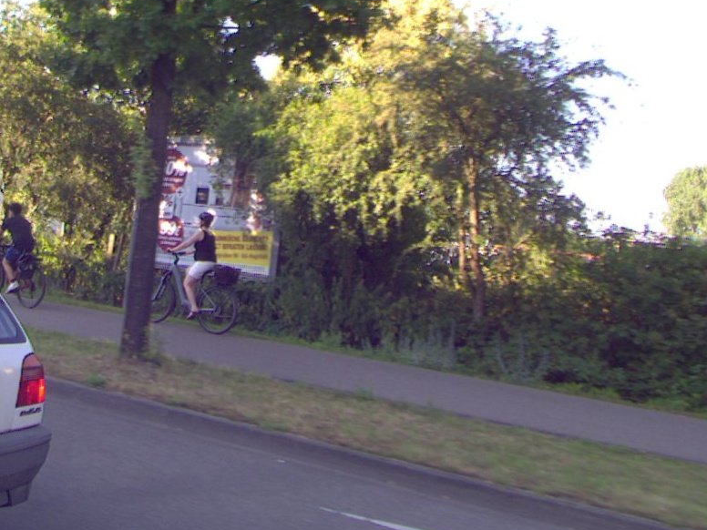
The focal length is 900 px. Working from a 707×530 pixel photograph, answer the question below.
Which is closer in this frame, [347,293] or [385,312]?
[385,312]

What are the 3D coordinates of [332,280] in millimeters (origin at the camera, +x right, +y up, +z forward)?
(-463, -287, 18018)

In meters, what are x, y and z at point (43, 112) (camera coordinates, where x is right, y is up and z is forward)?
(-6.70, 3.19, 18.67)

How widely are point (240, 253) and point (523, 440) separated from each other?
410 inches

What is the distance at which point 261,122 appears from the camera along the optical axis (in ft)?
57.0

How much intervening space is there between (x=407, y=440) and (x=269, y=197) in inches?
341

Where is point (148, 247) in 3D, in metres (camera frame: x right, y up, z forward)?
(-2.24, 0.18, 9.64)

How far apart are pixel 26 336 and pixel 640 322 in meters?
14.1

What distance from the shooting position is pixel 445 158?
588 inches

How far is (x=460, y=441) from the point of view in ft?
28.0

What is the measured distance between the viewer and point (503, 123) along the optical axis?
13.9 metres

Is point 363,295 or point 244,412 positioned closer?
point 244,412

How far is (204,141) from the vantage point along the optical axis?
61.9 feet

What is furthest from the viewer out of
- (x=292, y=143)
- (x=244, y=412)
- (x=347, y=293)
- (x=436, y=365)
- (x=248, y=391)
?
(x=347, y=293)

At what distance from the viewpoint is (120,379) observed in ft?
28.9

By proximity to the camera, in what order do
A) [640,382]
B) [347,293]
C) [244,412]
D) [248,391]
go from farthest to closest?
1. [347,293]
2. [640,382]
3. [248,391]
4. [244,412]

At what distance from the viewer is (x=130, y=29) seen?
29.8 feet

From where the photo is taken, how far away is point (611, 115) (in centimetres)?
1509

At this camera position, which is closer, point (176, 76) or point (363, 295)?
point (176, 76)

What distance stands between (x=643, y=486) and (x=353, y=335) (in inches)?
373

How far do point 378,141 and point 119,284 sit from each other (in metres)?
7.11

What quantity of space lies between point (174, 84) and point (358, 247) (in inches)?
292

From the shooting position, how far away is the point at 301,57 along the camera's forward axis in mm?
10055
